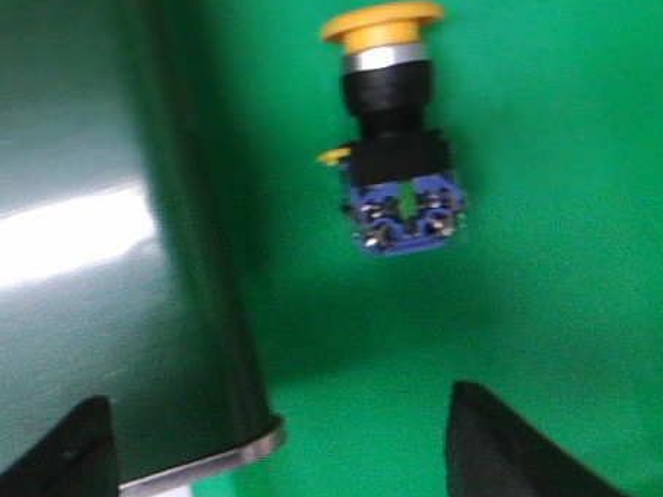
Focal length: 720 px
Input: Where along the depth axis is the spot at (586,391), counting from the camera? [centimeters] Format: JSON
Output: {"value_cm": 26.6}
Input: How far back from the lens is the spot at (12,8)? [centimeters] Format: JSON
Output: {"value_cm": 17.2}
Input: I want to know how far the button located at (396,135) is from the green tray located at (573,208). [centimeters] Format: JSON
Output: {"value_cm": 7.7}
